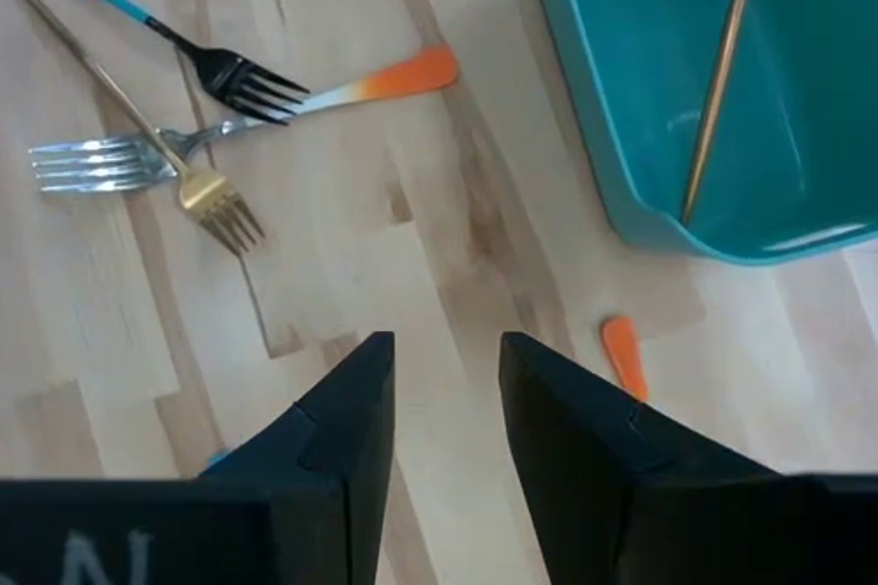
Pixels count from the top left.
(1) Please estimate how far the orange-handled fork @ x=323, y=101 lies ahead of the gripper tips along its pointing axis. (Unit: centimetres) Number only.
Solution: 20.3
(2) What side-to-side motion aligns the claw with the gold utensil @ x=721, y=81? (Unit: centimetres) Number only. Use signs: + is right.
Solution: 14.4
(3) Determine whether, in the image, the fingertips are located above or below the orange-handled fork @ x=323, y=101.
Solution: below
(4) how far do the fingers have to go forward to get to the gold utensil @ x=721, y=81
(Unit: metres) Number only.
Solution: 0.196
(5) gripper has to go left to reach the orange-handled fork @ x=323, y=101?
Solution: yes
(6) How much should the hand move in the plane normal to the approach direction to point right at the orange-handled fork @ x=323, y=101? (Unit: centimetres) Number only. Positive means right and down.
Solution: [-5.2, -3.1]
